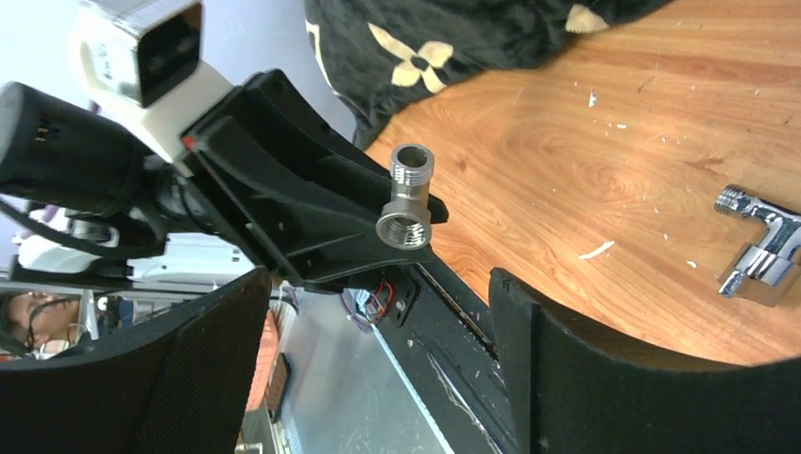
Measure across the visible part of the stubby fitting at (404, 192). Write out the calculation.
True span ≈ 4.8 cm
Edge pixels: (403, 249), (406, 145)
Apparent span = √((406 - 403)² + (249 - 145)²) = 104 px
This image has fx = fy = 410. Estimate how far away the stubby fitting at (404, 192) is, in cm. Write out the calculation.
Depth = focal length × true span / apparent span = 410 × 4.8 / 104 = 18.9 cm
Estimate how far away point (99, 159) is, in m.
0.21
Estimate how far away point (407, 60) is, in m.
0.53
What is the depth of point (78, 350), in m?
0.08
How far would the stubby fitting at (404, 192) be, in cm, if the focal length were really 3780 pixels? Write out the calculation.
Depth = focal length × true span / apparent span = 3780 × 4.8 / 104 = 174.5 cm
